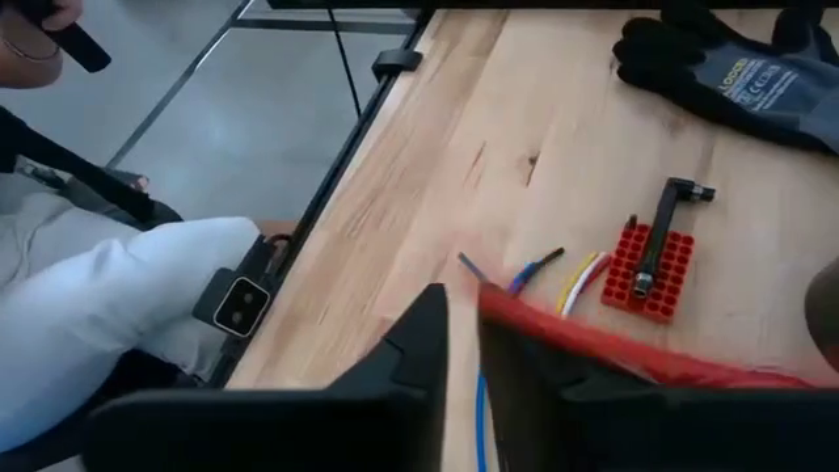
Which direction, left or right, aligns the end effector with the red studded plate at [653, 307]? right
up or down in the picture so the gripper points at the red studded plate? down
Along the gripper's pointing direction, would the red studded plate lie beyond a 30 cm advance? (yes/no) No
